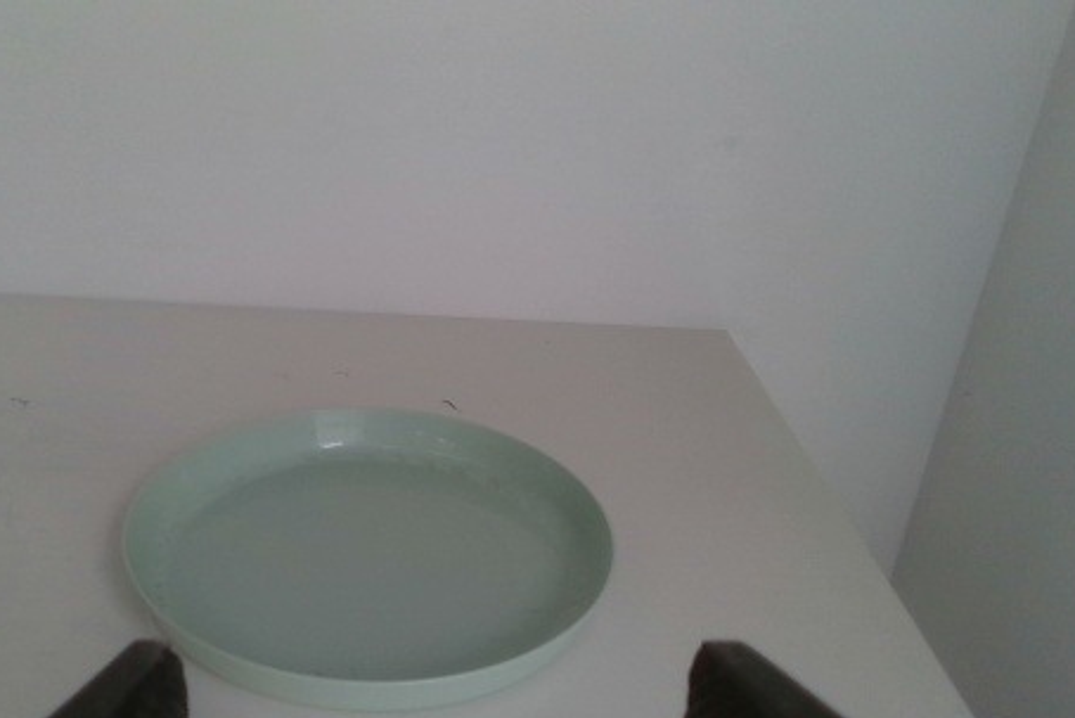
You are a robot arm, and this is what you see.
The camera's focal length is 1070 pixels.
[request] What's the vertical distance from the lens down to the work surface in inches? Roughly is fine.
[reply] 10
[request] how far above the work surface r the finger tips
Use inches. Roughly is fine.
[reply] 6
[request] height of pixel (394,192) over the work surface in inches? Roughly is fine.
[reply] 3
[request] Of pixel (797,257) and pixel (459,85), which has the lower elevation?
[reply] pixel (797,257)
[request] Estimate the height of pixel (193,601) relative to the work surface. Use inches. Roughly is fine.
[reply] 0
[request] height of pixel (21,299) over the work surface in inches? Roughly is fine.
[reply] 0
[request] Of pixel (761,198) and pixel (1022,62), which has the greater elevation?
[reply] pixel (1022,62)
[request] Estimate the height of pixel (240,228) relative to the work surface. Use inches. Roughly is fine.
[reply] 2
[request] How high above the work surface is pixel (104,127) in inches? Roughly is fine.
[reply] 4
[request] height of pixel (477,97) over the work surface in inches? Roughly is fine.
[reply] 5
